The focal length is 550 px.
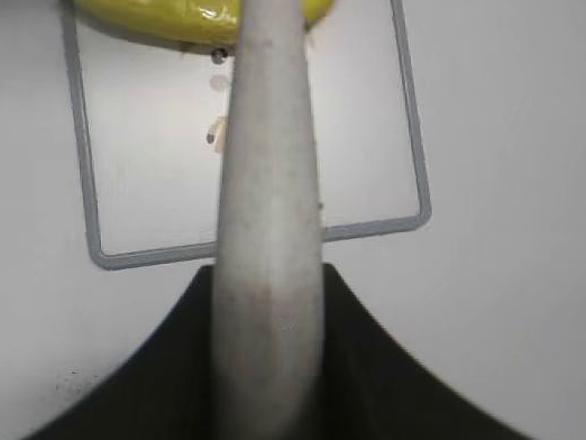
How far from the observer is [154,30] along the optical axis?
12.97 inches

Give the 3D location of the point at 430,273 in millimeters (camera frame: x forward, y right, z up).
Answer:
(378, 93, -36)

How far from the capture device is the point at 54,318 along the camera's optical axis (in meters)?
0.34

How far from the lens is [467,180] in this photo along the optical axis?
1.257 feet

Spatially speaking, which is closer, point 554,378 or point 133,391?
point 133,391

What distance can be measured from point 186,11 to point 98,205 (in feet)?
0.43

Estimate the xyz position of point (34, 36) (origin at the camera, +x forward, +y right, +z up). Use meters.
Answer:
(0.340, -0.164, 0.116)

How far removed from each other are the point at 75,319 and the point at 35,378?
0.04m

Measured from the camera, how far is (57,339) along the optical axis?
340mm

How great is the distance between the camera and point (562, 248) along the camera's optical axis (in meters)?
0.39

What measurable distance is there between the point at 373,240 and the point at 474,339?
9.5cm

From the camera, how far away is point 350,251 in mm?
371

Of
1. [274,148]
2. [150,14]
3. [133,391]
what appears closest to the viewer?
[133,391]

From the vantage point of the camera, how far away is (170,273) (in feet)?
1.15

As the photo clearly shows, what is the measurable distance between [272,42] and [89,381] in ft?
0.97

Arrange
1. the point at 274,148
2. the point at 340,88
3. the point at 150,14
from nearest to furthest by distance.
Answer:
the point at 274,148 → the point at 150,14 → the point at 340,88

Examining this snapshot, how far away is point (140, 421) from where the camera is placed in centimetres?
6.7

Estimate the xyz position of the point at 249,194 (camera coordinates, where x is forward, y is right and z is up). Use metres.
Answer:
(0.095, -0.007, 0.004)

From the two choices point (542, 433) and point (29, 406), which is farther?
point (542, 433)

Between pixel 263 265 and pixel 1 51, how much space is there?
0.33 meters

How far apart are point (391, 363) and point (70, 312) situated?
30.3 cm

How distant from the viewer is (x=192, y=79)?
0.35 meters

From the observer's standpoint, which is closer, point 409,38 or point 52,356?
point 52,356
